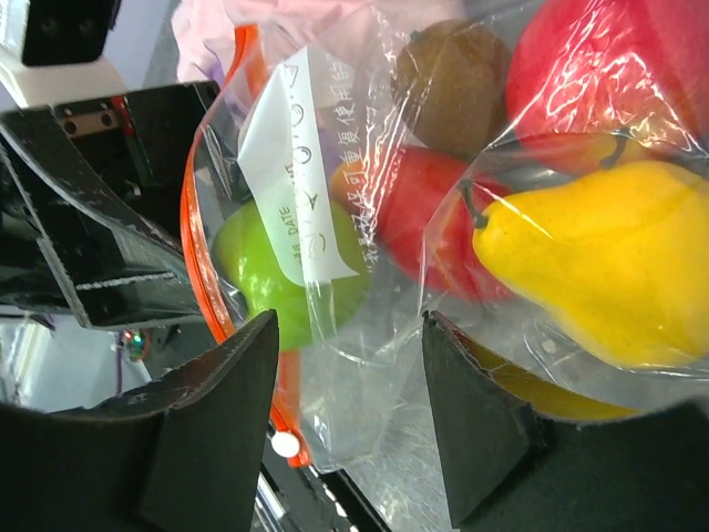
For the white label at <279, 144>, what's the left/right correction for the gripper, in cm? 2.8cm to the left
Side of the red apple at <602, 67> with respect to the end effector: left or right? Right
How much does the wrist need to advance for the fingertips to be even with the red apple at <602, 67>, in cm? 5.9cm
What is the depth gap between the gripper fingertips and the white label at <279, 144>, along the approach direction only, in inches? 2.7in
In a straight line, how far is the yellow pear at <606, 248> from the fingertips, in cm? 8.5cm
